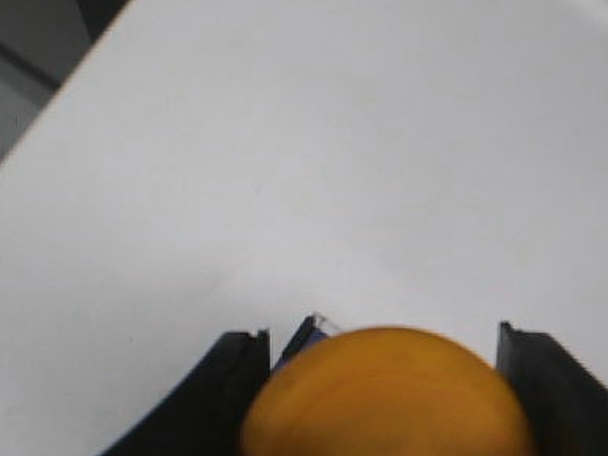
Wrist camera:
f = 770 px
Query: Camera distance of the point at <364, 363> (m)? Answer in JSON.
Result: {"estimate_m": 0.102}
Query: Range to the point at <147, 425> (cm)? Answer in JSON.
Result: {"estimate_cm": 9.4}
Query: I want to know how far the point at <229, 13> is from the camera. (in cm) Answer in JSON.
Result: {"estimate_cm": 24.4}
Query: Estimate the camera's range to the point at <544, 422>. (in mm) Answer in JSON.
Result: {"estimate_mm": 102}
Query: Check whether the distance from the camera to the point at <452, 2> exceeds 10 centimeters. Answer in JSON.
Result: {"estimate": true}
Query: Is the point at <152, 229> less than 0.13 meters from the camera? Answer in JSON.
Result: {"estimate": false}
